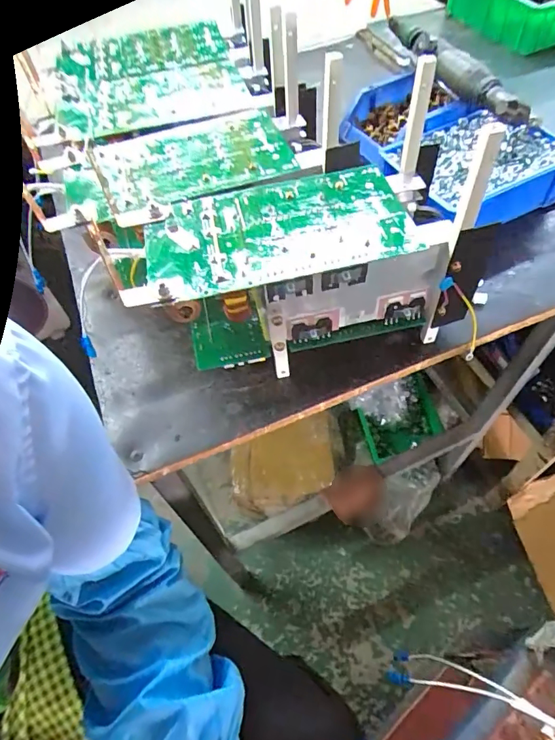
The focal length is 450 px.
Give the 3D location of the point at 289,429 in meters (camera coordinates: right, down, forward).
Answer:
(0.027, 0.135, 1.023)

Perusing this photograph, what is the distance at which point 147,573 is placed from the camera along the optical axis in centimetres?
39.0

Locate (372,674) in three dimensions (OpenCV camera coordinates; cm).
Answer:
(19.7, 63.0, 94.3)

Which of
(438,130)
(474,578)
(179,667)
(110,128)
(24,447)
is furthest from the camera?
(474,578)

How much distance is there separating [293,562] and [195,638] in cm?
71.9

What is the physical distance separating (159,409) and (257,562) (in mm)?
741

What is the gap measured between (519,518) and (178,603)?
86.2cm

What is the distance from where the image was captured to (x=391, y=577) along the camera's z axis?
1.04 meters

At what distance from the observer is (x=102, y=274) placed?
543mm

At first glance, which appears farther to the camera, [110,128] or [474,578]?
[474,578]

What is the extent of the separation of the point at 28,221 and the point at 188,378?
24.1cm

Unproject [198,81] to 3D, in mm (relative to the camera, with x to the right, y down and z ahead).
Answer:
(-94, -345, 544)

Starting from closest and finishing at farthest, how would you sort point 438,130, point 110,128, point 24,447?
point 24,447 → point 110,128 → point 438,130

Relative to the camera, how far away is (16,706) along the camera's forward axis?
0.41 metres

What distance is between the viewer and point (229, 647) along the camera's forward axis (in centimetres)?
41.5

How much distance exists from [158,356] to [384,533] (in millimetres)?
775

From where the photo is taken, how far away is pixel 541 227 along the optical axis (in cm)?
57.7

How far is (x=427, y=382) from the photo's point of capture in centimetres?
114.1

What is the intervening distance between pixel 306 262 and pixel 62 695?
0.44m

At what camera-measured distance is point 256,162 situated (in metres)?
0.45

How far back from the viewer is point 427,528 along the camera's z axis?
1.10m

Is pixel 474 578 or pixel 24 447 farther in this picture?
pixel 474 578

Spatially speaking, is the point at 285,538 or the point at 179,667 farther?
the point at 285,538
